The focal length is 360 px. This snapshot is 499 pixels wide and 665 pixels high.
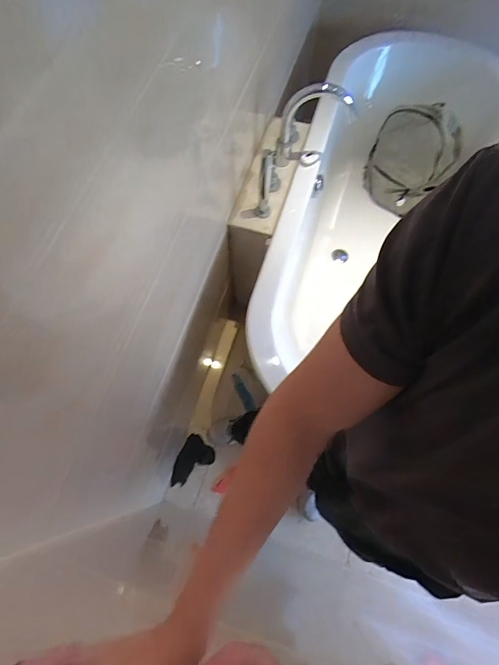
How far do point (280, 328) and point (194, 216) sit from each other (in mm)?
504

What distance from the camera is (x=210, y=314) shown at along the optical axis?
1.531m

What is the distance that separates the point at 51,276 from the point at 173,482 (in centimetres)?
95.4

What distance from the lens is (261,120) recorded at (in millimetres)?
1227

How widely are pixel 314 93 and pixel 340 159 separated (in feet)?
1.898

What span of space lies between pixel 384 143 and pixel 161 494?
153.8cm

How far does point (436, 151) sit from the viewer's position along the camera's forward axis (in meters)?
1.356

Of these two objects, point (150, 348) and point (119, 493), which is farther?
point (119, 493)

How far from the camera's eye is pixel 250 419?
130.1 centimetres

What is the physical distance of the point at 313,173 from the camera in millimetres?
1162

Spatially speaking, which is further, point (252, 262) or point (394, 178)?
point (394, 178)

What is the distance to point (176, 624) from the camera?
1.018 ft

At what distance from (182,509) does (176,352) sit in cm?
63.4

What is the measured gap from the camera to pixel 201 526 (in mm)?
1254

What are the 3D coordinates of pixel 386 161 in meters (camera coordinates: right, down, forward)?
(0.527, -0.658, 1.372)

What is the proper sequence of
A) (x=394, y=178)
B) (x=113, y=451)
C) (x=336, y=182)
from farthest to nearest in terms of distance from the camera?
(x=336, y=182) > (x=394, y=178) > (x=113, y=451)

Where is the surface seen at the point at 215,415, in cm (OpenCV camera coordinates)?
(-13.2, 32.1, 137.6)

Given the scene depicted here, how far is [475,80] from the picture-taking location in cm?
125.0

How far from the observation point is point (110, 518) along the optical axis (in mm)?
1166

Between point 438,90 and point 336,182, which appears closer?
point 438,90

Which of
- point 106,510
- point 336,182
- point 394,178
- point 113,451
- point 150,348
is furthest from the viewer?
point 336,182

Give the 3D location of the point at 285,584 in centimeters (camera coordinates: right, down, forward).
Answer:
(12.0, 83.2, 117.8)

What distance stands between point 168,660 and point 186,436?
1107 mm
